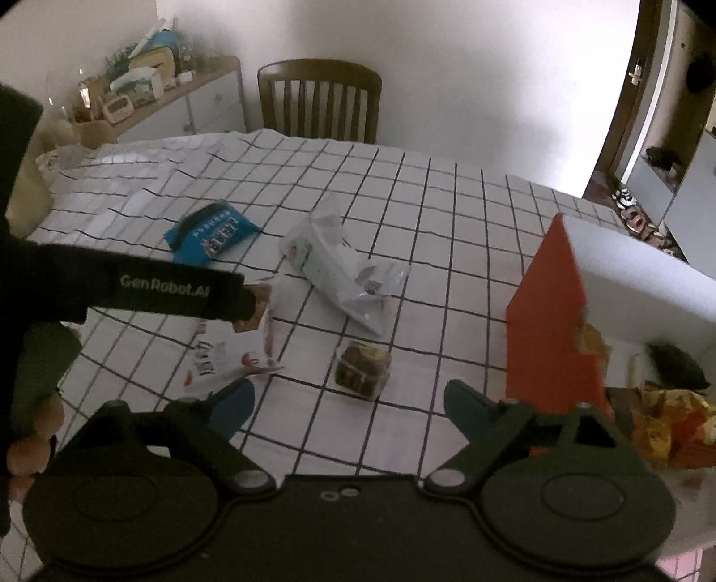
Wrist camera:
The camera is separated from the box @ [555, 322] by 6.9 in.
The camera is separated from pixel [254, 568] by 1.4 in.
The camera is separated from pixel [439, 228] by 13.8 in.
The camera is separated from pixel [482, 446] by 2.6 in.
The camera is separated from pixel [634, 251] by 7.5 in.
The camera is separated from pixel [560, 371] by 6.1 in.
